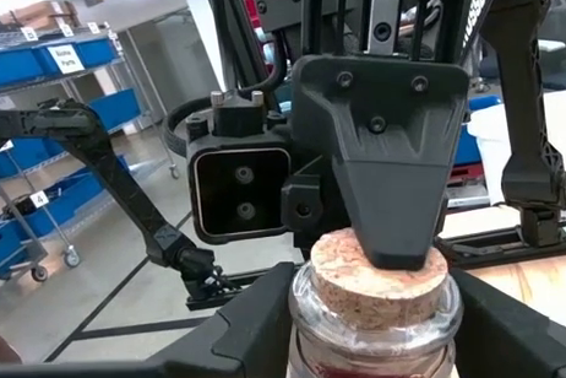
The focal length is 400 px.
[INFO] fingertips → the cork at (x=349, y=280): 29 millimetres.
